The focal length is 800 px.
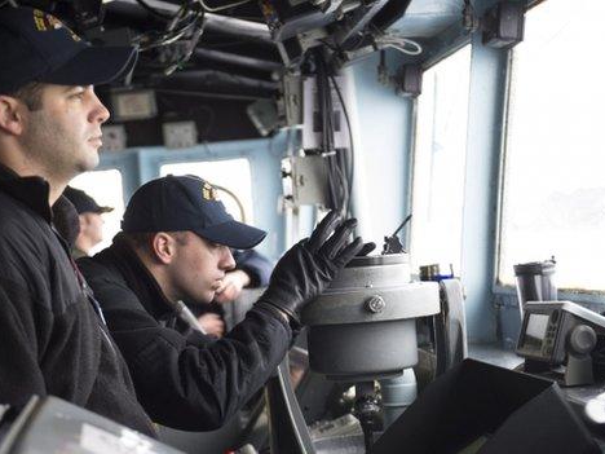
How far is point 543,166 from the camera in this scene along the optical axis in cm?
317

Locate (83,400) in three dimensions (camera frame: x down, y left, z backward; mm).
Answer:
(295, 374, -1361)

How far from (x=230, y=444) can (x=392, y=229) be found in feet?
6.41

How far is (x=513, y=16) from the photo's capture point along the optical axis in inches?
122

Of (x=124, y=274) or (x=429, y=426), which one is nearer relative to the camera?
(x=429, y=426)

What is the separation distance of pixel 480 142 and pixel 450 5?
60 centimetres

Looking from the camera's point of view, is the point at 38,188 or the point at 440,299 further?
the point at 440,299

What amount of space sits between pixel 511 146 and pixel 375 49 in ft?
2.42

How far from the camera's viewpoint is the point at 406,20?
360cm

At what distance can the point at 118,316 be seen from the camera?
1892mm

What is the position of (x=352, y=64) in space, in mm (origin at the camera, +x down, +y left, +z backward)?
(-812, -248, -3996)

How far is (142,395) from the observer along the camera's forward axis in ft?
6.09

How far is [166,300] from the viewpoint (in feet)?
7.26

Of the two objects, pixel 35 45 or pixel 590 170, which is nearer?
pixel 35 45

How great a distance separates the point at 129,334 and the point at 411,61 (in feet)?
9.47

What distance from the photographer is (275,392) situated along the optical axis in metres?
2.33

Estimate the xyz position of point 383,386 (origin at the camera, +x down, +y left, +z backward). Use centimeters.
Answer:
(44, -23, -224)

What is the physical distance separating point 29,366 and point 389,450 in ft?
2.81

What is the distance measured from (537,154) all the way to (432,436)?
5.82 feet

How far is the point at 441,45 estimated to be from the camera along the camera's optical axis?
12.9 ft

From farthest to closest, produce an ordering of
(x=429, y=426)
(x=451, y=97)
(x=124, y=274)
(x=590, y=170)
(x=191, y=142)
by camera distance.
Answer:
(x=191, y=142) → (x=451, y=97) → (x=590, y=170) → (x=124, y=274) → (x=429, y=426)

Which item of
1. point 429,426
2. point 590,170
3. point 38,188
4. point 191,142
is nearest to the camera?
point 38,188

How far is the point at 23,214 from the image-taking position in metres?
1.36
